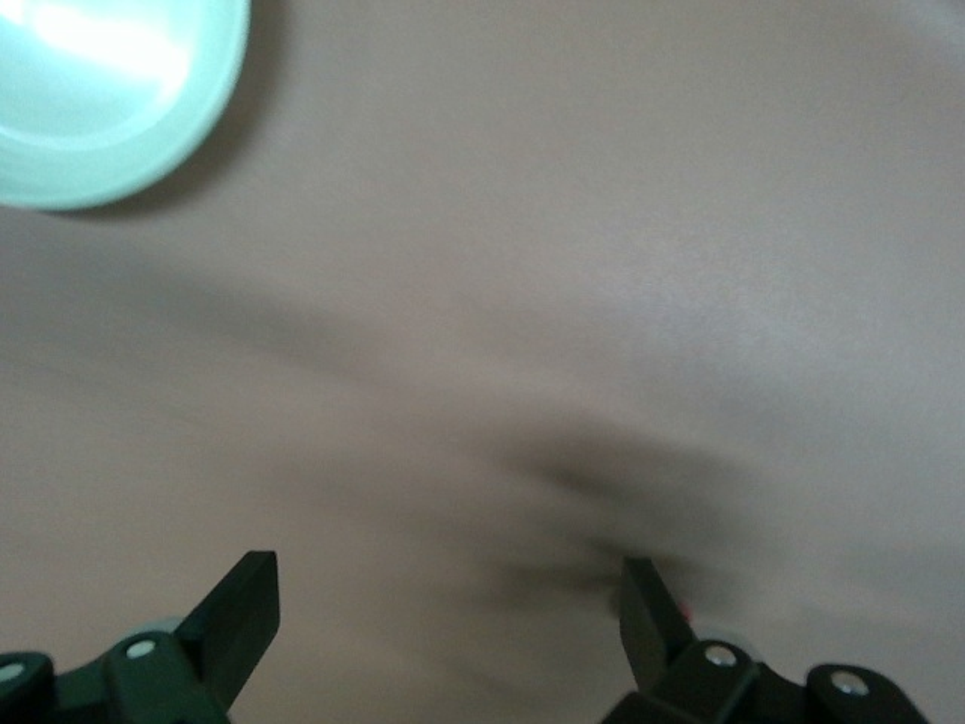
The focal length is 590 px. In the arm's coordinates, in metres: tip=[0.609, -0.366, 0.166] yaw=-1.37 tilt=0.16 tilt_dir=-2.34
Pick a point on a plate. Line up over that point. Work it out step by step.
Plate: pixel (107, 91)
Where the gripper would land: (441, 412)
Error right in the picture ≈ -0.150 m
Error up in the picture ≈ 0.168 m
Picture right, in the arm's axes = (cos(yaw), sin(yaw)) = (cos(-1.37), sin(-1.37)) = (0.199, -0.980)
Picture up, in the arm's axes = (-sin(yaw), cos(yaw)) = (0.980, 0.199)
Move = error right · picture right + error up · picture up = -0.150 · (0.199, -0.980) + 0.168 · (0.980, 0.199) = (0.135, 0.180) m
New position = tip + move = (0.609, -0.366) + (0.135, 0.180) = (0.744, -0.186) m
Length of the move = √(0.135² + 0.180²) = 0.225 m
Lined up before the move (within 0.02 m)? 0.225 ≥ 0.02, so no
